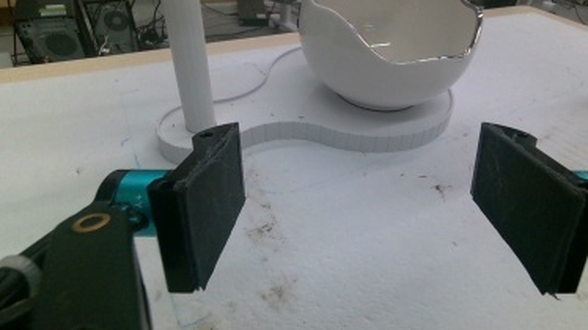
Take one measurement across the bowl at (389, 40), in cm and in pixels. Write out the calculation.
True size ≈ 13.1 cm
Opposite edges: (299, 31), (480, 31)
Size in the image = 480 − 299 = 181 px
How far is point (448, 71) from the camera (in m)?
0.235
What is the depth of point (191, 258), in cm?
7.4
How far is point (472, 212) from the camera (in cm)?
21.7
